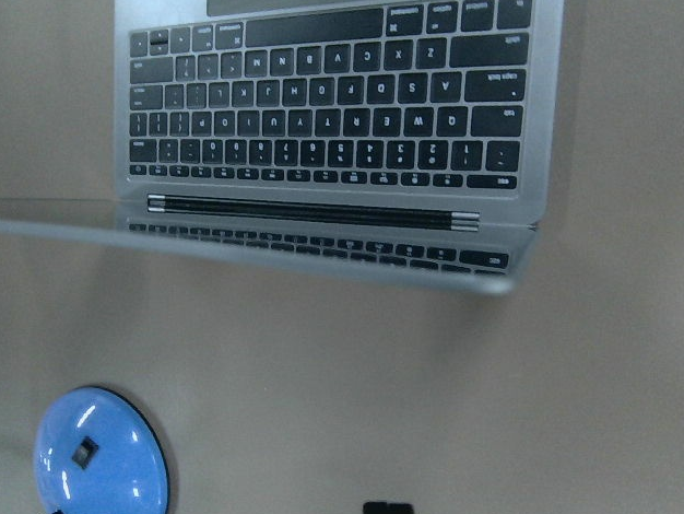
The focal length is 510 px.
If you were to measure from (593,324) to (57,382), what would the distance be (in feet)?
1.423

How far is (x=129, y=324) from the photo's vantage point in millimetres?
409

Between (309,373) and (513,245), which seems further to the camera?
(309,373)

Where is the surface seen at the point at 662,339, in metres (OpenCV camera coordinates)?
(0.167, 0.043, 0.262)

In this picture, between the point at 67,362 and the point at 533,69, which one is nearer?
the point at 533,69

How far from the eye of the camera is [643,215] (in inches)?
10.25

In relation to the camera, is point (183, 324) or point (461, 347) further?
point (183, 324)

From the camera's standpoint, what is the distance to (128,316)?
409 mm

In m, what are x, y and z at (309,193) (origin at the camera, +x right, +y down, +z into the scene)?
(-0.021, -0.041, 0.325)

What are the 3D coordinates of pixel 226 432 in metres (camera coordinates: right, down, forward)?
(-0.086, 0.131, 0.378)

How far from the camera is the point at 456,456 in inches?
12.21

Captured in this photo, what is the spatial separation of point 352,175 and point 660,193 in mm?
167

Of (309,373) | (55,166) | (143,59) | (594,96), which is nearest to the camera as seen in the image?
(594,96)

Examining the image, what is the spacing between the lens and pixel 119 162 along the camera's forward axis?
0.390 m

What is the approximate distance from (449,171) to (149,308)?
25.7cm

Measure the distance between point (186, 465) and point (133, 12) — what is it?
345 millimetres

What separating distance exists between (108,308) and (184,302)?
0.079 m

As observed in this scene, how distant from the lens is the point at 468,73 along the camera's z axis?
0.915 feet

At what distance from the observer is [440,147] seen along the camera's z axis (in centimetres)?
28.9

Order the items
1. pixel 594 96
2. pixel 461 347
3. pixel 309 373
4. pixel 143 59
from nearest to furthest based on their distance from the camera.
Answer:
pixel 594 96 < pixel 461 347 < pixel 309 373 < pixel 143 59

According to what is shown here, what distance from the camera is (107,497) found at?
0.407 meters

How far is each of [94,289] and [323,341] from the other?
213 millimetres

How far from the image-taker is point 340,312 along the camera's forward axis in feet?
1.095
